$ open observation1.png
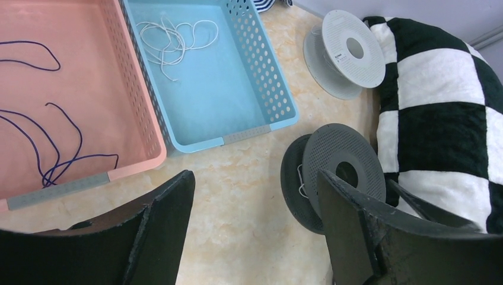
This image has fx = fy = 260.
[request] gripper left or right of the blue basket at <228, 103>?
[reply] Right.
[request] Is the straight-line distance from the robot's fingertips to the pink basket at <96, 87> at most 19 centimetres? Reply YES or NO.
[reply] NO.
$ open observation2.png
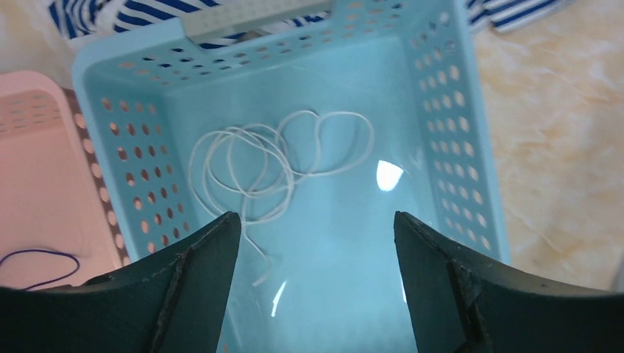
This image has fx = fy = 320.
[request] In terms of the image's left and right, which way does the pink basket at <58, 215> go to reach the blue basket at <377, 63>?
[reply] Right.
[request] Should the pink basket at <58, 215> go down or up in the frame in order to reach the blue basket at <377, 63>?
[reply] Up.
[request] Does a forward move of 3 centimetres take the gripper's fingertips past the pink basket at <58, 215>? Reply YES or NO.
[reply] NO.
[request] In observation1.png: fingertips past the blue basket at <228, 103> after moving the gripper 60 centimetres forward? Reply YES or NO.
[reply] YES.
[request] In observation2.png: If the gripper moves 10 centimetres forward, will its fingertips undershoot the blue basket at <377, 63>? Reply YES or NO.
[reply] YES.
